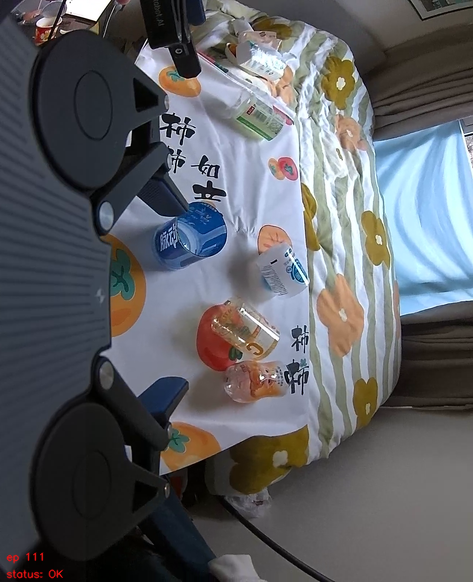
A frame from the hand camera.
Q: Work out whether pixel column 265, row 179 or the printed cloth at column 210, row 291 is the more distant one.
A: pixel column 265, row 179
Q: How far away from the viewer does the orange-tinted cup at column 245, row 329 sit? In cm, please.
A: 35.1
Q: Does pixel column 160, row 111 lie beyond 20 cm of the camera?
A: No
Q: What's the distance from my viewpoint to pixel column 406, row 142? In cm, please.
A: 134.1
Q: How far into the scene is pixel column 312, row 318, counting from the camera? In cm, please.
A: 81.7
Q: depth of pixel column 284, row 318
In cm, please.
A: 47.8
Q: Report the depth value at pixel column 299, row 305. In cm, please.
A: 50.6
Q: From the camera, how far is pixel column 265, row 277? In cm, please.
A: 43.3
